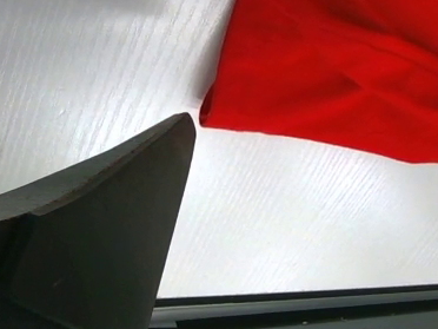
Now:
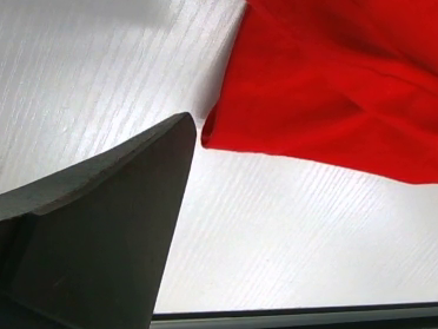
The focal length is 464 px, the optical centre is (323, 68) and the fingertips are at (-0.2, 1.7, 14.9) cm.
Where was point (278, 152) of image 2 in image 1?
[276, 131]
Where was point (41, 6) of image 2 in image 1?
out of view
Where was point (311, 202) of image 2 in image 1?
[310, 182]
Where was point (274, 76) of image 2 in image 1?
[270, 53]
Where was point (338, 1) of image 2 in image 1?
out of view
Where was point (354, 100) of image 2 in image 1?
[351, 77]
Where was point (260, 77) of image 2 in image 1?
[256, 54]
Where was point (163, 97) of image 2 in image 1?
[158, 77]
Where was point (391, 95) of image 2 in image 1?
[387, 72]
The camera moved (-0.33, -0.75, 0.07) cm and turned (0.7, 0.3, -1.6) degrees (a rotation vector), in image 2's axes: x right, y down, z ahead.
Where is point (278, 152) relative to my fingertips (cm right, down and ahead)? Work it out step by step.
Match in image 1: (276, 131)
Lens distortion: small
Without the rotation = (276, 131) rotated by (-0.7, -0.3, 1.6) degrees = (272, 135)
Disparity in y = 135 − 152 = -17 px
Pixels from centre = 135 − 68 = 67 px
Depth = (focal length × move down − pixels from centre × move ahead) / disparity = (464 × (-0.75) − 67 × 0.07) / (-17) = (-348 − 4.69) / (-17) = -352.69 / (-17) = 20.7 cm
Right of the camera = (x − centre x) × depth / focal length = (278 − 323) × 20.7 / 464 = -2.0 cm
Down from the camera = (y − centre y) × depth / focal length = (152 − 68) × 20.7 / 464 = 3.7 cm
Offset = (right, down, depth) − fingertips = (-2.0, 3.7, 20.7) − (-0.2, 1.7, 14.9) = (-1.8, 2.0, 5.8) cm
Between the fingers? no
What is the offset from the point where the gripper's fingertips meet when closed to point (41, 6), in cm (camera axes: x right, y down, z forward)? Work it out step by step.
Match in image 1: out of view, so can't triangulate
Depth ≈ 15.1 cm
Right of the camera = (x − centre x) × depth / focal length = (41 − 323) × 15.1 / 464 = -9.2 cm
Down from the camera = (y − centre y) × depth / focal length = (6 − 68) × 15.1 / 464 = -2.0 cm
Offset = (right, down, depth) − fingertips = (-9.2, -2.0, 15.1) − (-0.2, 1.7, 14.9) = (-9.0, -3.7, 0.2) cm
Between the fingers? no
